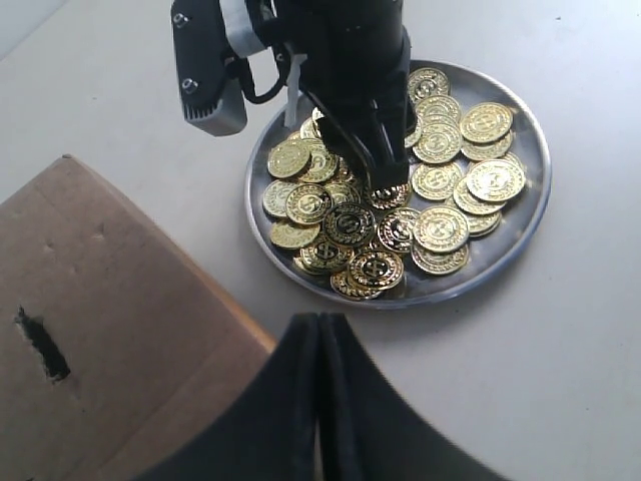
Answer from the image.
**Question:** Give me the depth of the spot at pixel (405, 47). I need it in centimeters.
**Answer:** 25.1 centimeters

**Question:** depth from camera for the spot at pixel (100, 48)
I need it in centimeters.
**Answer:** 50.1 centimeters

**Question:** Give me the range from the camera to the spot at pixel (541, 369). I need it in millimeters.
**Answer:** 262 millimeters

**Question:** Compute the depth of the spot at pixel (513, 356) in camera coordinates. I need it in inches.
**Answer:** 10.6 inches

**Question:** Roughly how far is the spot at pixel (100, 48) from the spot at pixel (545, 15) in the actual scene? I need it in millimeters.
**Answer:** 412 millimeters

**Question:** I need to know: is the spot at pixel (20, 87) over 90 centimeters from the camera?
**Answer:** No

